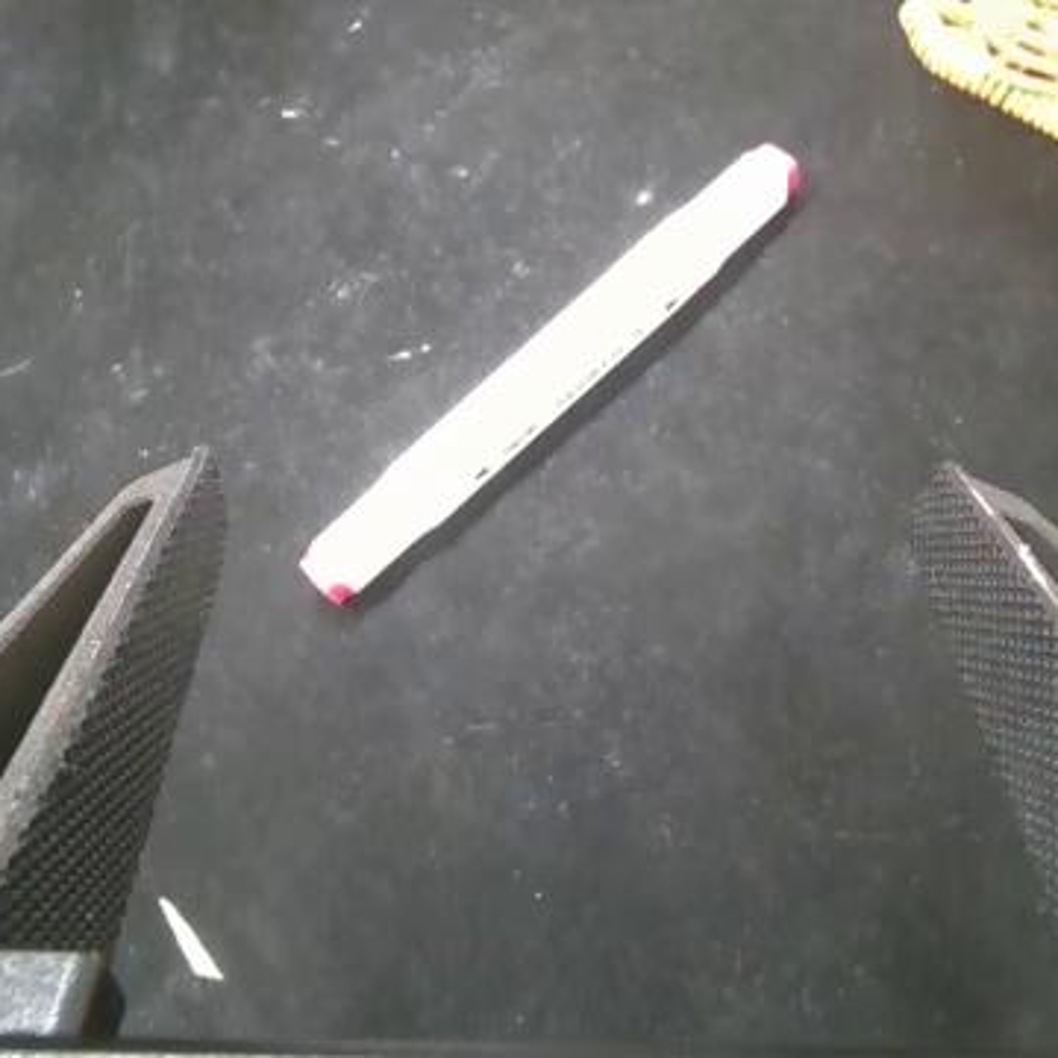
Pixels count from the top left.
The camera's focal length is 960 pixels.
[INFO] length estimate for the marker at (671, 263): 6 inches
